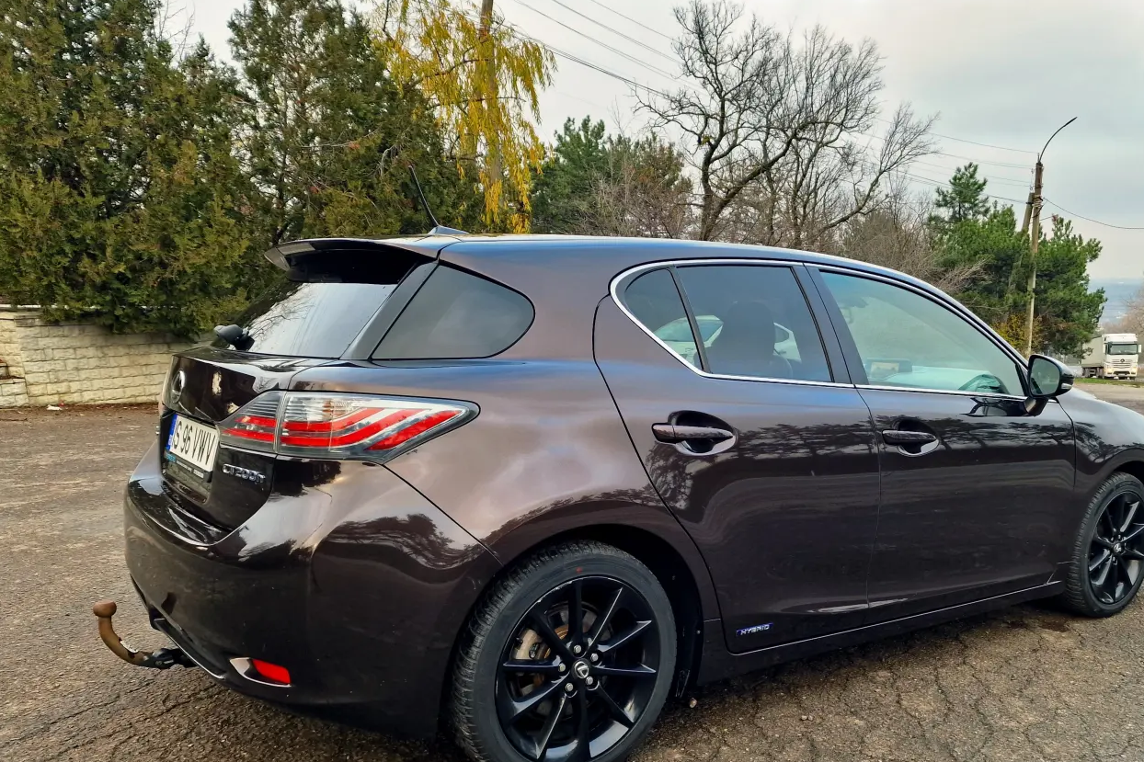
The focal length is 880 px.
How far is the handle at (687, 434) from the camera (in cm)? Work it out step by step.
Edge pixels: (653, 432), (732, 437)
Real size ≈ 20.6 cm
Size in the image = √((732 − 653)² + (437 − 432)²) = 79 px
Distance = focal length × real size / size in the image = 880 × 20.6 / 79 = 229.5 cm
